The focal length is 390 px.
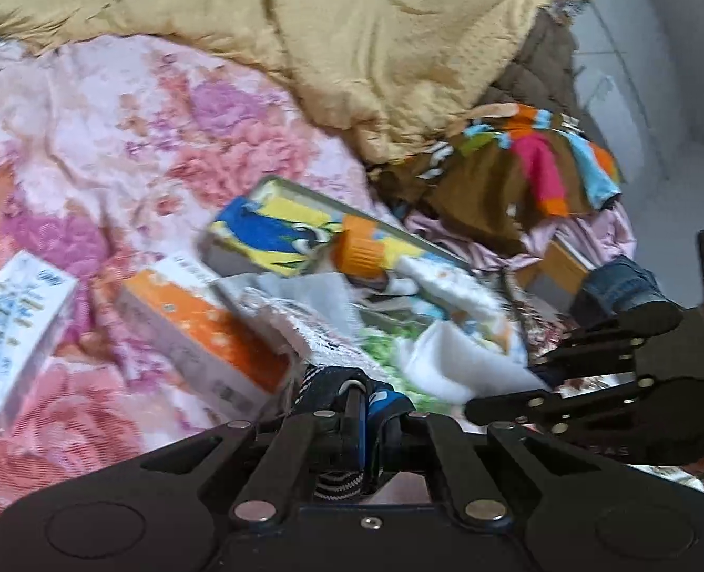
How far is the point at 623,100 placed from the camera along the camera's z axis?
4.602ft

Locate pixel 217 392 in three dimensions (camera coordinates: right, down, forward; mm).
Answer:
(-90, 70, 245)

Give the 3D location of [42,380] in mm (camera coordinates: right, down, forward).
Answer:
(-187, 53, 176)

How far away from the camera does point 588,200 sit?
66.2 centimetres

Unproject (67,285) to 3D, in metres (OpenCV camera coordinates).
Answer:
(-0.183, -0.003, 0.205)

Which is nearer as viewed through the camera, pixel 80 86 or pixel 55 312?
pixel 55 312

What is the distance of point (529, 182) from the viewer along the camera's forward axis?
65.8 cm

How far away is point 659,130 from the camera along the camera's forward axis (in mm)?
1916

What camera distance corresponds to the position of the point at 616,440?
0.458 feet

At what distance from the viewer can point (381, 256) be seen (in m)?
0.401

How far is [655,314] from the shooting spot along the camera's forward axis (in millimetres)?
200

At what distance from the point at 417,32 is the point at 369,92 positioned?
0.288 metres

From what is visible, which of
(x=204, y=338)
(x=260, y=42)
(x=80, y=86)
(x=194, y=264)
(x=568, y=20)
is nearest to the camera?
(x=204, y=338)

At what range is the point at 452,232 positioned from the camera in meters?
0.675

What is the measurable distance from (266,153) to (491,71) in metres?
0.548

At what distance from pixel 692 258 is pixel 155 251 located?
125.80 inches

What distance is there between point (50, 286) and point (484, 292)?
0.406 meters

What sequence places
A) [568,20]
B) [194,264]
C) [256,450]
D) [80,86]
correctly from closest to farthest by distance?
1. [256,450]
2. [194,264]
3. [80,86]
4. [568,20]

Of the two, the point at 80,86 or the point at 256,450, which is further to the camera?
the point at 80,86

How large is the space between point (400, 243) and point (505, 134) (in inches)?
12.75

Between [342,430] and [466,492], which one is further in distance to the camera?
[342,430]

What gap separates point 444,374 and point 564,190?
60.1 centimetres

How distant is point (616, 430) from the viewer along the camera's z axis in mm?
145
